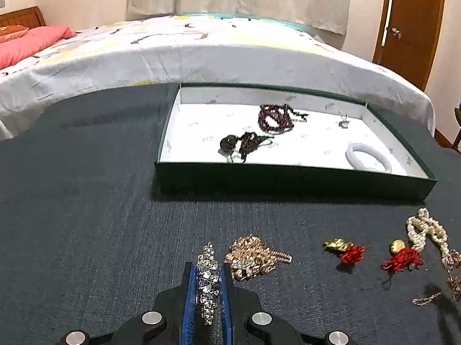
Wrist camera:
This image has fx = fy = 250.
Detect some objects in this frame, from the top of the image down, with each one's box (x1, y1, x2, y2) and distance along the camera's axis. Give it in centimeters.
black beaded jewelry: [220, 132, 272, 162], 27.1 cm
white bangle: [346, 143, 392, 173], 26.4 cm
gold jewelry: [225, 235, 292, 280], 17.5 cm
gold jewelry: [323, 238, 353, 253], 18.0 cm
gold jewelry: [389, 239, 406, 256], 17.9 cm

